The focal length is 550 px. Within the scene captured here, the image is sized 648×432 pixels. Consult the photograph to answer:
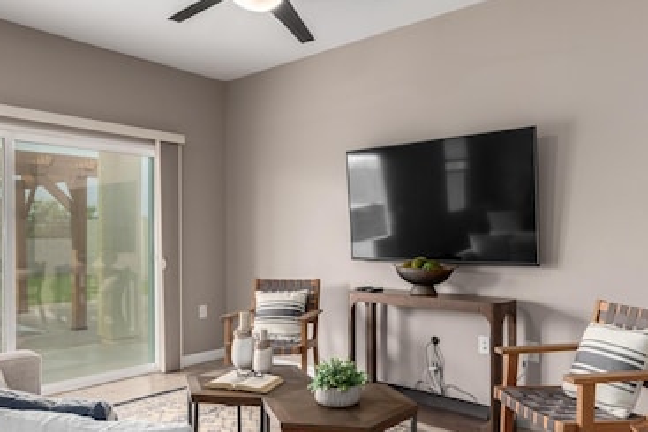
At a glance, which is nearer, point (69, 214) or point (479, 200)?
point (479, 200)

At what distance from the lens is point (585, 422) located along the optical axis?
2.10 meters

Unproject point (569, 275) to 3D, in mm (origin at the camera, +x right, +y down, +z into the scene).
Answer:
(1416, 347, 3097)

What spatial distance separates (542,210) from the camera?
10.5 feet

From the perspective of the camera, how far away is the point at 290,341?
3.94 metres

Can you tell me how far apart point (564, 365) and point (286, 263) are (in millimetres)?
2414

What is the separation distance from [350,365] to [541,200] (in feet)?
5.57

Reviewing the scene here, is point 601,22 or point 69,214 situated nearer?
point 601,22

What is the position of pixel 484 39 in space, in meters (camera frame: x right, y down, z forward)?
(1.04, -1.13, 3.52)

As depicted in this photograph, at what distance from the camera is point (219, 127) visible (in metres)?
5.29

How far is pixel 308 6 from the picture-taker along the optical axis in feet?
11.9

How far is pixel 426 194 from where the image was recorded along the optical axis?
3673mm

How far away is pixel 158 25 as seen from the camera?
3.94 metres

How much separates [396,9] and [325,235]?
1.78 m

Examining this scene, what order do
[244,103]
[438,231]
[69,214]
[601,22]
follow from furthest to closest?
[244,103] > [69,214] > [438,231] > [601,22]

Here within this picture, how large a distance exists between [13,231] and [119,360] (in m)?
1.35

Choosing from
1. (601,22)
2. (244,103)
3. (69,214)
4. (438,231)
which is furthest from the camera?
(244,103)

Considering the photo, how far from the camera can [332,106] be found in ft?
14.5

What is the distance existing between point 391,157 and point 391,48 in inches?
32.6

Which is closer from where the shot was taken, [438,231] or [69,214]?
[438,231]

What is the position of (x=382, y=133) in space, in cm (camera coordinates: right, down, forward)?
(44, -61, 406)

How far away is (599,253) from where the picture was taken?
118 inches

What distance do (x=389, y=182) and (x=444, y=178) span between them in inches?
17.6
